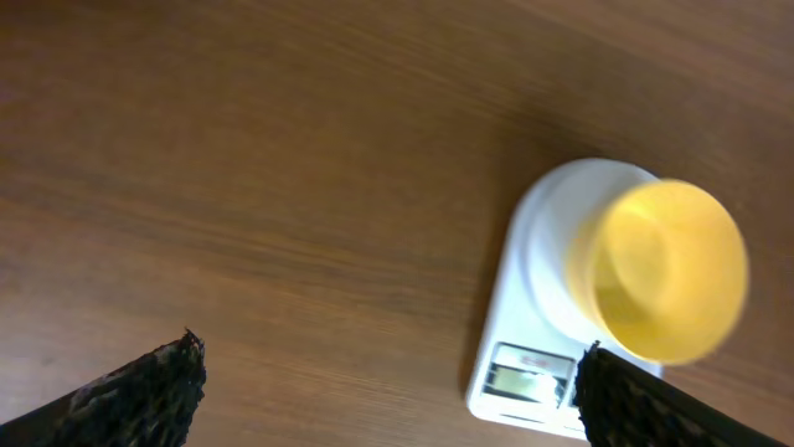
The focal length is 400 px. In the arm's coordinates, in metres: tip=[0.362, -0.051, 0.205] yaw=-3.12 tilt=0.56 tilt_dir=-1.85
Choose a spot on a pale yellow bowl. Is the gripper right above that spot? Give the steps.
Pale yellow bowl: pixel (658, 256)
Going straight down, the gripper lands at: (346, 288)
Offset right in the picture ≈ 0.237 m
Offset up in the picture ≈ 0.026 m
Picture right, in the arm's axes = (cos(yaw), sin(yaw)) = (cos(-3.12), sin(-3.12)) = (-1.000, -0.022)
Picture up, in the arm's axes = (-sin(yaw), cos(yaw)) = (0.022, -1.000)
Move = offset right × picture right + offset up × picture up = 0.237 × (-1.000, -0.022) + 0.026 × (0.022, -1.000) = (-0.236, -0.031) m
Target = tip + move = (0.362, -0.051) + (-0.236, -0.031) = (0.126, -0.082) m
Distance to move = √((-0.236)² + (-0.031)²) = 0.238 m
Lined up (within 0.02 m)? 0.238 ≥ 0.02, so no
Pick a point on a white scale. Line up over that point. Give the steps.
White scale: pixel (539, 334)
Going straight down, the gripper lands at: (346, 288)
Offset right in the picture ≈ 0.146 m
Offset up in the picture ≈ -0.034 m
Picture right, in the arm's axes = (cos(yaw), sin(yaw)) = (cos(-3.12), sin(-3.12)) = (-1.000, -0.022)
Picture up, in the arm's axes = (-sin(yaw), cos(yaw)) = (0.022, -1.000)
Move = offset right × picture right + offset up × picture up = 0.146 × (-1.000, -0.022) + (-0.034) × (0.022, -1.000) = (-0.147, 0.031) m
Target = tip + move = (0.362, -0.051) + (-0.147, 0.031) = (0.215, -0.020) m
Distance to move = √((-0.147)² + 0.031²) = 0.150 m
Lined up before the move (within 0.02 m)? 0.150 ≥ 0.02, so no
